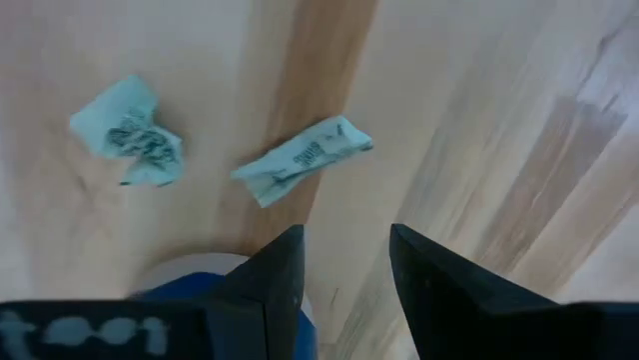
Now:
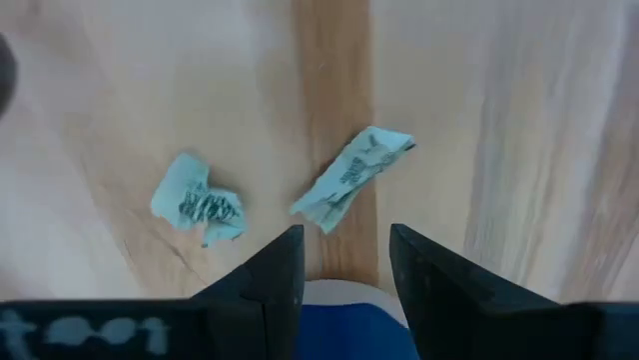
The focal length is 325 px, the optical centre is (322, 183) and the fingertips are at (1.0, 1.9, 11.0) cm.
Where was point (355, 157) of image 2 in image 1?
[314, 141]
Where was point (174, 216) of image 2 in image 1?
[98, 139]
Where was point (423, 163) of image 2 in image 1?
[371, 166]
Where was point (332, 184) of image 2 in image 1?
[284, 160]
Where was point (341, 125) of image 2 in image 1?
[311, 108]
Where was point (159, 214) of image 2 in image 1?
[79, 130]
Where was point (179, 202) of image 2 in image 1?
[111, 126]
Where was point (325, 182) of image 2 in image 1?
[278, 156]
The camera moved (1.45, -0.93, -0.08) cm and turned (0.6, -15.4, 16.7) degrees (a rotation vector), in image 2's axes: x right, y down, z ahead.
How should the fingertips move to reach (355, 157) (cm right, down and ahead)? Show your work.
Same point in image 1: (314, 141)
Lens distortion: small
With the camera's turn undone = (314, 141) rotated by (-0.6, 15.4, -16.7) degrees = (390, 135)
Disparity in x = 390 - 355 = 35 px
Pixels from centre = 390 - 322 = 68 px
Depth = (focal length * move right - pixels from centre * move ahead) / disparity = (325 * 1.45 - 68 * (-0.08)) / 35 = (471.25 - (-5.44)) / 35 = 476.69 / 35 = 13.6 cm
Right of the camera = (x - centre x) * depth / focal length = (355 - 322) * 13.6 / 325 = 1.4 cm
Down from the camera = (y - centre y) * depth / focal length = (157 - 183) * 13.6 / 325 = -1.1 cm
From the fingertips = (right, down, depth) - fingertips = (1.4, -1.1, 13.6) - (1.0, 1.9, 11.0) = (0.4, -3.0, 2.6) cm
Between the fingers? no
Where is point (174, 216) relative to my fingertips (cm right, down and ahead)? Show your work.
Same point in image 1: (98, 139)
Lens distortion: small
With the camera's turn undone = (98, 139) rotated by (-0.6, 15.4, -16.7) degrees = (206, 194)
Disparity in x = 206 - 174 = 32 px
Pixels from centre = 206 - 322 = -116 px
Depth = (focal length * move right - pixels from centre * move ahead) / disparity = (325 * 1.45 - (-116) * (-0.08)) / 32 = (471.25 - 9.28) / 32 = 461.97 / 32 = 14.4 cm
Right of the camera = (x - centre x) * depth / focal length = (174 - 322) * 14.4 / 325 = -6.6 cm
Down from the camera = (y - centre y) * depth / focal length = (216 - 183) * 14.4 / 325 = 1.5 cm
From the fingertips = (right, down, depth) - fingertips = (-6.6, 1.5, 14.4) - (1.0, 1.9, 11.0) = (-7.6, -0.4, 3.4) cm
Between the fingers? no
